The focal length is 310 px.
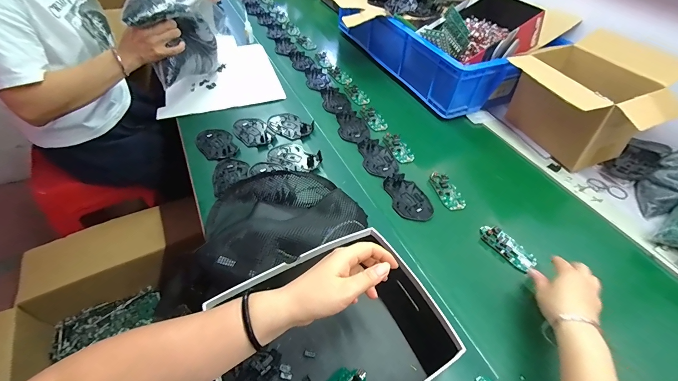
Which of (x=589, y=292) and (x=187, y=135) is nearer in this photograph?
(x=589, y=292)

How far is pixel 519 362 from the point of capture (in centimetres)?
44.8

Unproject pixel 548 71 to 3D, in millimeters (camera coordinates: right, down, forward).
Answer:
(432, -244, 638)

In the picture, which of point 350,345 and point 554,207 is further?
point 554,207

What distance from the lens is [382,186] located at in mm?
620

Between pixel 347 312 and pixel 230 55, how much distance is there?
2.758ft

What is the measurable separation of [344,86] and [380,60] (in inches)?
7.10

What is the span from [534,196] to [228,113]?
2.403 ft

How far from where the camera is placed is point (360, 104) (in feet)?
2.70

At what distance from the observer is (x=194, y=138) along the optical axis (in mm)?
684

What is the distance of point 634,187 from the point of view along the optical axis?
65.0 centimetres

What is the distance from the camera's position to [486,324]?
49.8 cm

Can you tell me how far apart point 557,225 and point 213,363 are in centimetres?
68.8

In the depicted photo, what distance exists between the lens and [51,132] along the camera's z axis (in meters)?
0.74

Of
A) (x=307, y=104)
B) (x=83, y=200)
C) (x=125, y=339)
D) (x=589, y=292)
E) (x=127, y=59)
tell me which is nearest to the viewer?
(x=125, y=339)

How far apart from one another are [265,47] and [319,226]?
770 mm

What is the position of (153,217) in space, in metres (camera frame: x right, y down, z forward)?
(-0.518, 0.077, 0.865)

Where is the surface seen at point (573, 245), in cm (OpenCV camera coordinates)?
(47.8, 11.2, 63.2)

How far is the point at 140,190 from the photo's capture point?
3.152ft

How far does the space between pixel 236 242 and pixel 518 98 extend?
724 millimetres

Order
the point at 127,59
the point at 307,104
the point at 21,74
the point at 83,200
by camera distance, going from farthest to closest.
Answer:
the point at 83,200 → the point at 307,104 → the point at 127,59 → the point at 21,74

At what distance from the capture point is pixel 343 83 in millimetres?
893

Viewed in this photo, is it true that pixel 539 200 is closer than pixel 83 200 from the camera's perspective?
Yes
